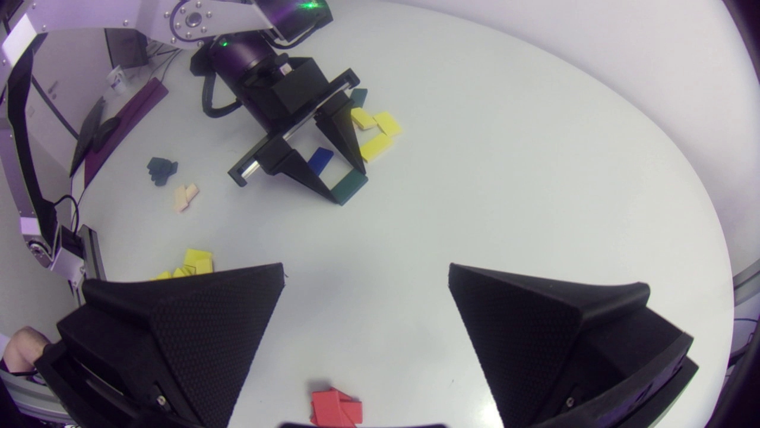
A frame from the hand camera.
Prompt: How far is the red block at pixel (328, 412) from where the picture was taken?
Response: 167 mm

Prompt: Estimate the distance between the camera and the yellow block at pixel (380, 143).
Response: 317 mm

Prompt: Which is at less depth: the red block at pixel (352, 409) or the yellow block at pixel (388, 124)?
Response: the red block

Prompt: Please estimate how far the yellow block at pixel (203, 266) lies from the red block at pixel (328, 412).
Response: 199 mm

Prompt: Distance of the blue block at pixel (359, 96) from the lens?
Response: 369 mm

